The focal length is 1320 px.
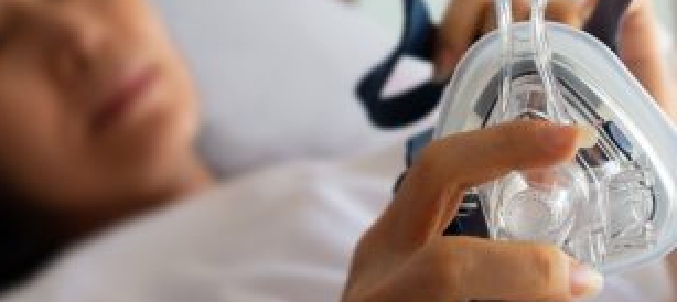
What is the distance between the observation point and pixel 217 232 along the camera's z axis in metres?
0.90

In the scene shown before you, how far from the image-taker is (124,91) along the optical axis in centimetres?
105

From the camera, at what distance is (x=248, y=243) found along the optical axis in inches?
33.9

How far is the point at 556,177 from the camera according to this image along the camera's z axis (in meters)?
0.41

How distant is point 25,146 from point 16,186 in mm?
48

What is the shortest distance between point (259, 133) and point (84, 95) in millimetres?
209

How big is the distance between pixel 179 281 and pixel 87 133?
9.5 inches

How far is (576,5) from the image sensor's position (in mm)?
491

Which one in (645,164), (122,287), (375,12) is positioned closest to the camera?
(645,164)

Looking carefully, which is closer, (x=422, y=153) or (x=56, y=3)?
(x=422, y=153)

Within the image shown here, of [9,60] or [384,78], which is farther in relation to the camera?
[9,60]

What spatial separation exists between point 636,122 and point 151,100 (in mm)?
683

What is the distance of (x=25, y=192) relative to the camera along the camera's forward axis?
3.52ft

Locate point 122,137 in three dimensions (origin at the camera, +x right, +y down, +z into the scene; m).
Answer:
(-0.17, -0.01, 1.05)

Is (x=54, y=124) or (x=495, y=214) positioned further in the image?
(x=54, y=124)

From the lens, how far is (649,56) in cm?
54

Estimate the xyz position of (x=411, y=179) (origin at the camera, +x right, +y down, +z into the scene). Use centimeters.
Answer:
(2, 1, 44)

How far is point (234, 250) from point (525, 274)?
47 cm

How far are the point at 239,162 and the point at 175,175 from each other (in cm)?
11

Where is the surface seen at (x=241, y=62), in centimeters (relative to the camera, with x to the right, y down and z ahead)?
(-9, -8, 124)

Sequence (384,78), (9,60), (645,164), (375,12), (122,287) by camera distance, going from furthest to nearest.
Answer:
(375,12) → (9,60) → (122,287) → (384,78) → (645,164)

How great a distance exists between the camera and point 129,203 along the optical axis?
108 centimetres

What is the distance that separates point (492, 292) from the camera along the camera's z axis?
0.41 m
